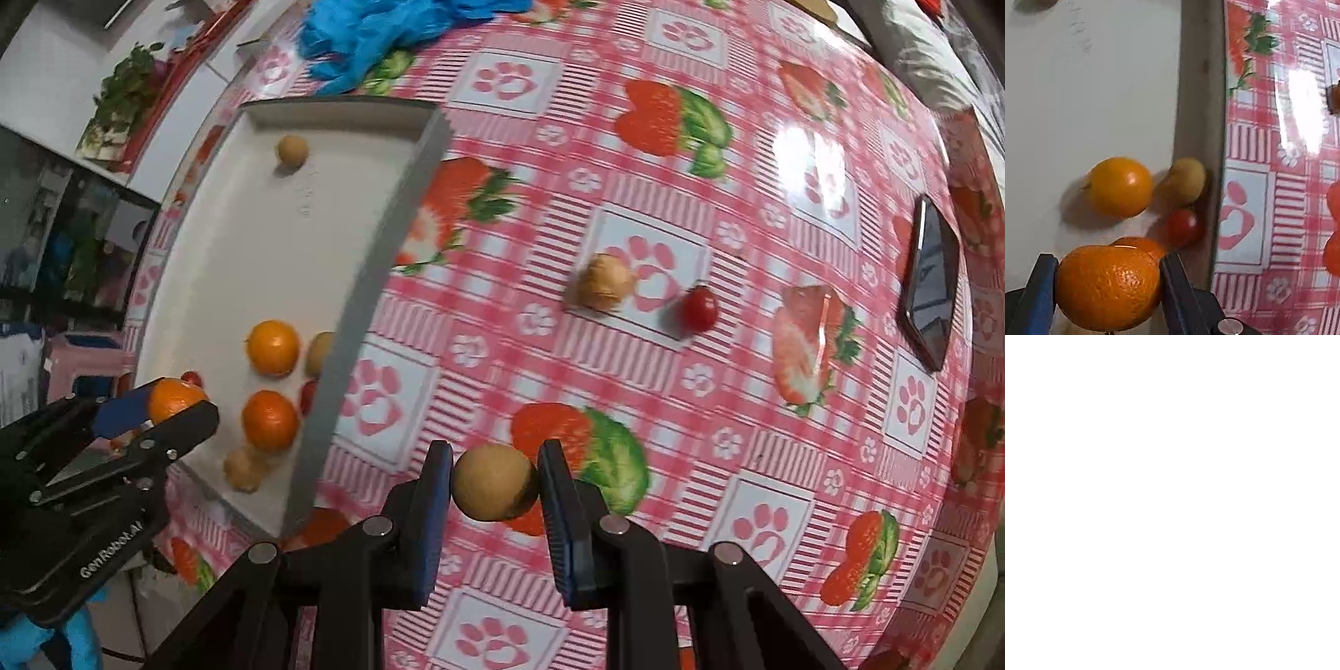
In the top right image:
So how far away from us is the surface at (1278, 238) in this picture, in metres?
Roughly 0.223 m from the viewpoint.

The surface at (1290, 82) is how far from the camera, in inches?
9.7 in or so.

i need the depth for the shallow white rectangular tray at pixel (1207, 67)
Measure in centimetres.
Around 23.0 cm.

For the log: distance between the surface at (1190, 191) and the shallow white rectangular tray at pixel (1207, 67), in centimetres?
Close to 9.4 cm.

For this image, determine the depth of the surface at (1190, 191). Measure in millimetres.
Approximately 189 mm.

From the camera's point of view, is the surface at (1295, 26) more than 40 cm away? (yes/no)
no

